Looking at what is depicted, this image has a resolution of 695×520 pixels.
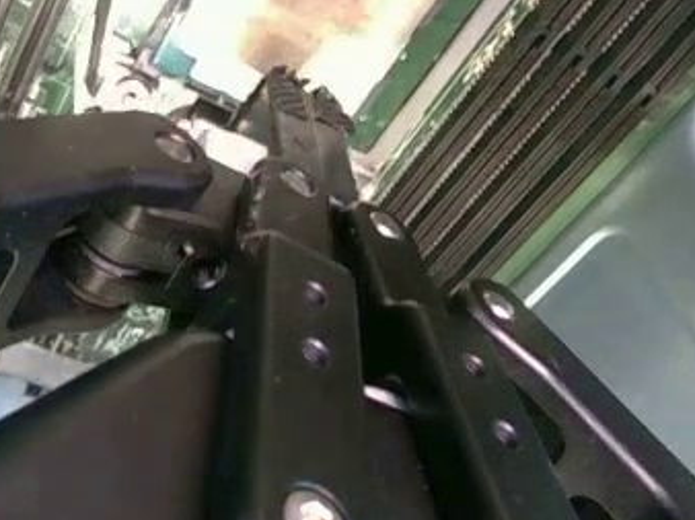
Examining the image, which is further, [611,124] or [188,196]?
[611,124]

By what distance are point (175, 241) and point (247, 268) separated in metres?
0.017

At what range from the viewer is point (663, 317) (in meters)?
0.185

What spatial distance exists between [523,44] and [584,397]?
8.9 centimetres

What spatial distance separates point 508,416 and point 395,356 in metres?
0.015

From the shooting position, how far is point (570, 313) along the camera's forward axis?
0.209 m

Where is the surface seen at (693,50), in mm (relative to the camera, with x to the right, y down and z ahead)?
(75, -46, 185)

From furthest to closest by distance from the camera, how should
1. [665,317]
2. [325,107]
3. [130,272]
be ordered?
[665,317]
[325,107]
[130,272]

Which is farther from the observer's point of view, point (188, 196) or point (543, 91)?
point (543, 91)

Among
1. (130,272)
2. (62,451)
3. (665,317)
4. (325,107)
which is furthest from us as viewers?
(665,317)

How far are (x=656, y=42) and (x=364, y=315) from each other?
11.0 cm

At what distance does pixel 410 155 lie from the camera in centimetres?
19.5

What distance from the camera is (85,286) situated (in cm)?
10.5

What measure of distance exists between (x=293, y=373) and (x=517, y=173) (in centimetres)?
13.3

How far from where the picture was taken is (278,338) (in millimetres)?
82

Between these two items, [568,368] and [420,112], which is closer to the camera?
[568,368]

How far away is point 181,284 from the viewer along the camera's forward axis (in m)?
0.112

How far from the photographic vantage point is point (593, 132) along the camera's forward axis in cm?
19.6

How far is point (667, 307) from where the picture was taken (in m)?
0.185

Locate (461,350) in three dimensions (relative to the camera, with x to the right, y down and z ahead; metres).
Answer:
(0.013, 0.010, 0.101)

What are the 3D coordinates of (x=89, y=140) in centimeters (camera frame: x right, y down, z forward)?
(-3.3, -1.5, 10.0)

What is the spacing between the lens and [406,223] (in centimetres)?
20.8
